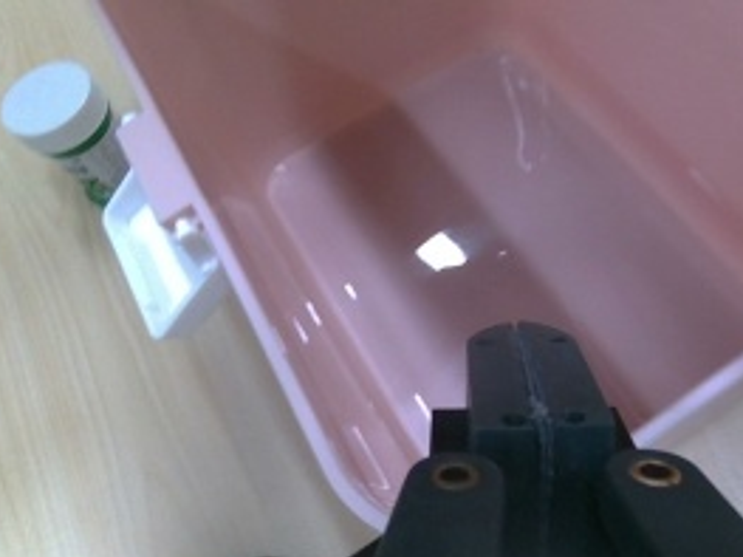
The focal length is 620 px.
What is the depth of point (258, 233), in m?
0.271
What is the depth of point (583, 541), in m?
0.081
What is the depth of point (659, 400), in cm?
22.6
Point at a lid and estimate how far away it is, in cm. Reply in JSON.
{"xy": [52, 106], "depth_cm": 25.5}
